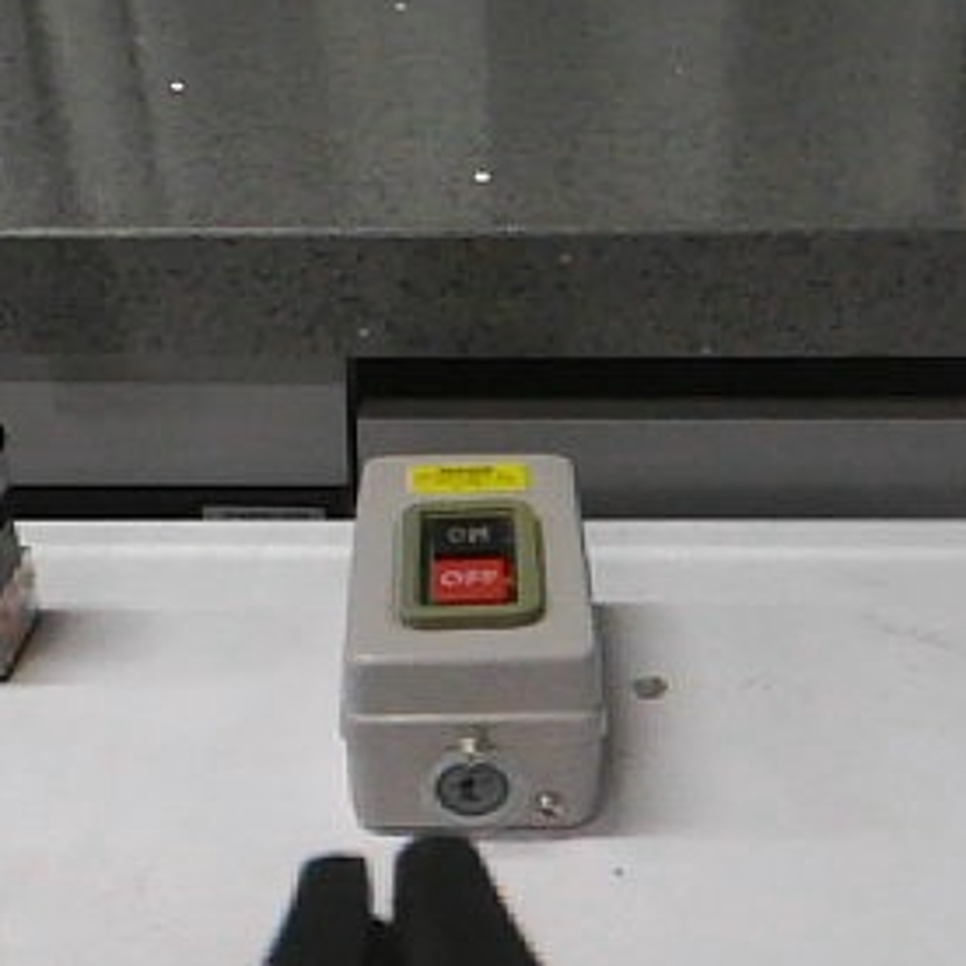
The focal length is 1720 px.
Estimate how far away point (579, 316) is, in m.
0.488
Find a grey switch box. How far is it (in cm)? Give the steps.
Pixel: (474, 722)
Edges: (344, 644), (596, 644)
Size in the image = 596 - 344 = 252 px
Physical size ≈ 5.6 cm
Distance from the camera = focal length × physical size / size in the image = 1720 × 5.6 / 252 = 38.2 cm
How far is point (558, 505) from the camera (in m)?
0.432
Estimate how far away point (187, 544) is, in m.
0.525
